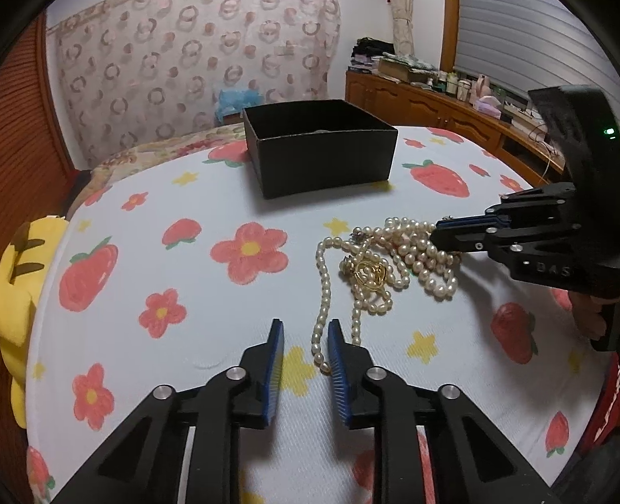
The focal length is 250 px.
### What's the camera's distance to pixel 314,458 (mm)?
approximately 83 mm

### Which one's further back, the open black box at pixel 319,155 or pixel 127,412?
the open black box at pixel 319,155

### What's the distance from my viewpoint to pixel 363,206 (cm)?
approximately 20.7 cm

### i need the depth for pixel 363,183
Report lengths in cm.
approximately 23.1 cm

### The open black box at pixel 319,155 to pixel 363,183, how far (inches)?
approximately 2.3 in

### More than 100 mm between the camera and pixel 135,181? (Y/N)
Y

